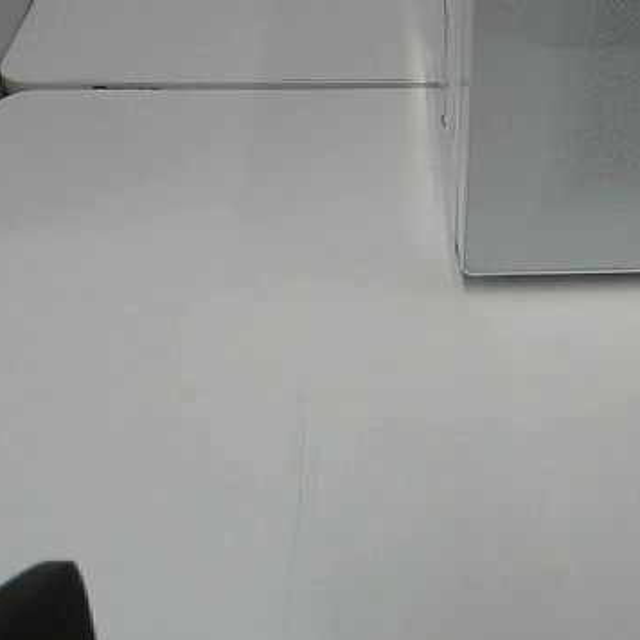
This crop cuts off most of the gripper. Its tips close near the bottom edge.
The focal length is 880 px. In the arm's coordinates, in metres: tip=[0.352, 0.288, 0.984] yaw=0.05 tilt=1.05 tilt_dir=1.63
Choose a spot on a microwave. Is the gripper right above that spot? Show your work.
Microwave: at (628, 135)
Where the gripper would land: below the image
Offset right in the image: about 0.097 m
Offset up in the image: about 0.356 m
Image right, in the arm's axes = (cos(yaw), sin(yaw)) = (cos(0.05), sin(0.05)) = (0.999, 0.050)
Image up, in the arm's axes = (-sin(yaw), cos(yaw)) = (-0.050, 0.999)
Move = offset right * image right + offset up * image up = 0.097 * (0.999, 0.050) + 0.356 * (-0.050, 0.999) = (0.079, 0.360) m
Target = tip + move = (0.352, 0.288) + (0.079, 0.360) = (0.431, 0.648) m
Distance to move = sqrt(0.079^2 + 0.360^2) = 0.369 m
Lined up (within 0.02 m)? 0.369 >= 0.02, so no
